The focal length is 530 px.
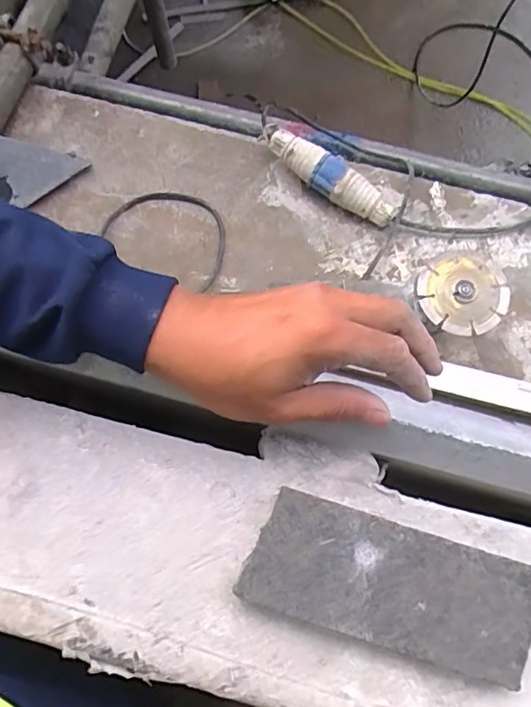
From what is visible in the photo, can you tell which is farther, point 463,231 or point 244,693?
point 463,231

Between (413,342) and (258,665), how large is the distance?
0.634 ft

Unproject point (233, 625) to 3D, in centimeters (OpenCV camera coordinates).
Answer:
(-1.7, 14.8, 28.9)

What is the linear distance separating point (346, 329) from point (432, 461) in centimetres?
10.7

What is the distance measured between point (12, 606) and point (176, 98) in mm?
894

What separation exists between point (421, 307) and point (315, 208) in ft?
0.755

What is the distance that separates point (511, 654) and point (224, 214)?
646 millimetres

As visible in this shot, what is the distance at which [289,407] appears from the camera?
269mm

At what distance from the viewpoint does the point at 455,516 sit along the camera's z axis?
0.998 ft

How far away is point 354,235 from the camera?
30.13 inches

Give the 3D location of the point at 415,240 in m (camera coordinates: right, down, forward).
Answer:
(0.215, -0.161, 0.760)

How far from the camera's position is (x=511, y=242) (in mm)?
764

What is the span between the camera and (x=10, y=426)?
1.023ft

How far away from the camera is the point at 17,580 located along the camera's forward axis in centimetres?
29.4

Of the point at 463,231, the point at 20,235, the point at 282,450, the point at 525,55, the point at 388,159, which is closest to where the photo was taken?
the point at 20,235

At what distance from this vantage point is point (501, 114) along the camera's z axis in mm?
1880

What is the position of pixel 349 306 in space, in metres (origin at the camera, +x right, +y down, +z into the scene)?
(0.042, -0.024, 0.270)

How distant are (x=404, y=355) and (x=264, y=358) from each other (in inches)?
2.79

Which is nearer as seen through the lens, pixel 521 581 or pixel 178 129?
pixel 521 581

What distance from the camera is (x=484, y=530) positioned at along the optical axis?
0.302 metres

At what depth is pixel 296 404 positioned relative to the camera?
0.269 metres

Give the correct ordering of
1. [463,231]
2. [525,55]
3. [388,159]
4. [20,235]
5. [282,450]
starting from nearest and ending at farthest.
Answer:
1. [20,235]
2. [282,450]
3. [463,231]
4. [388,159]
5. [525,55]

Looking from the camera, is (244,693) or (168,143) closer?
(244,693)
